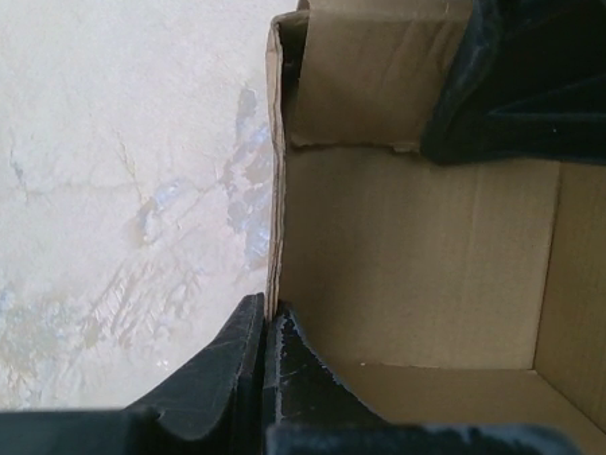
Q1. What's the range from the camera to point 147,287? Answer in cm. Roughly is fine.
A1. 34

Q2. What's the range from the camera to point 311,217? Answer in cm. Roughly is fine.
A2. 18

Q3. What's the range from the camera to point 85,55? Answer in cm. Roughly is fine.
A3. 38

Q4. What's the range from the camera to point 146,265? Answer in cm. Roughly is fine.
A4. 34

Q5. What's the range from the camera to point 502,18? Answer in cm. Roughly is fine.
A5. 9

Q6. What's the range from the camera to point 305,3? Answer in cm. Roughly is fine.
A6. 11

